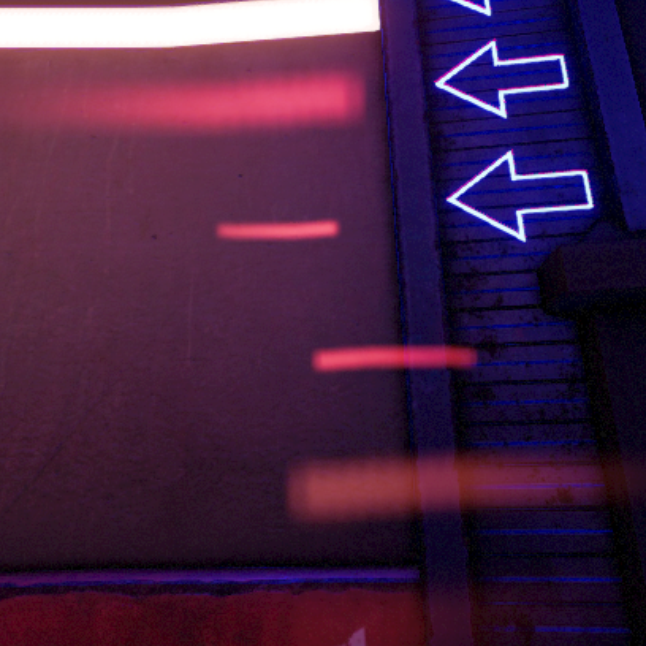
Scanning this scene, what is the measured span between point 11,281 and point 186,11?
4476mm

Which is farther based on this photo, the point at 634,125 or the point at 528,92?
the point at 528,92

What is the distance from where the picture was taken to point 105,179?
20.4 feet

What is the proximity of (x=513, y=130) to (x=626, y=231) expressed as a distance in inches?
62.2

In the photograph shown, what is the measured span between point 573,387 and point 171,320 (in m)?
4.21

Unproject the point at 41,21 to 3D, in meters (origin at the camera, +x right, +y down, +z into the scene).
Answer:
(-4.05, -4.37, 7.02)

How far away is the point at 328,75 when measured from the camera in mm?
6342

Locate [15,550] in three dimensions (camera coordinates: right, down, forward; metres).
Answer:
(-3.07, 2.24, 5.29)

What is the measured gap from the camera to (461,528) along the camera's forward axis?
433cm

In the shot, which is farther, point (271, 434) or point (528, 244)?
point (271, 434)

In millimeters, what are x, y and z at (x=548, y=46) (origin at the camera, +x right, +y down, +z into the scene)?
(2551, -3131, 5463)

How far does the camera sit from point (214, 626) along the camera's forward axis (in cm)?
454

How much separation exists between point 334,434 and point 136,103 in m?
4.91

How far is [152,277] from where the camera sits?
593 centimetres

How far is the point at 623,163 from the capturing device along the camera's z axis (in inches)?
190

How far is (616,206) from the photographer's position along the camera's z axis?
4791 millimetres

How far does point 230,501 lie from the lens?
17.4 ft

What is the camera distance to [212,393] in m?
5.57

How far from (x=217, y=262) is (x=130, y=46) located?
12.5 feet

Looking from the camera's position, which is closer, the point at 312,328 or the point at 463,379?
the point at 463,379

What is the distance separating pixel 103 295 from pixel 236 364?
1.80 meters
